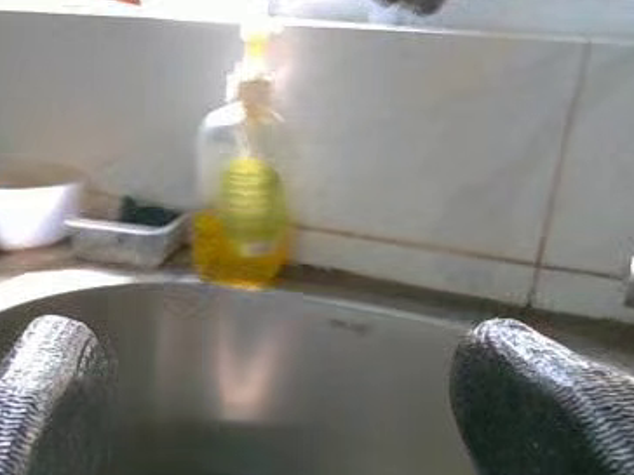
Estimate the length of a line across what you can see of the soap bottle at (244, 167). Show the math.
Physical size ≈ 18.2 cm
Edge pixels: (238, 286), (251, 32)
Apparent size = √((251 - 238)² + (286 - 32)²) = 254 px
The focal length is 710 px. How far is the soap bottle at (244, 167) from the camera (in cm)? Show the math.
Distance from the camera = focal length · physical size / apparent size = 710 · 18.2 / 254 = 50.9 cm
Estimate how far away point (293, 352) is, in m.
0.529
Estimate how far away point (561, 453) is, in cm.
7.4
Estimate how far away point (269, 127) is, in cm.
50.8
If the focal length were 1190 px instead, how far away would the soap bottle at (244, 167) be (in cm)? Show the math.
Distance from the camera = focal length · physical size / apparent size = 1190 · 18.2 / 254 = 85.3 cm
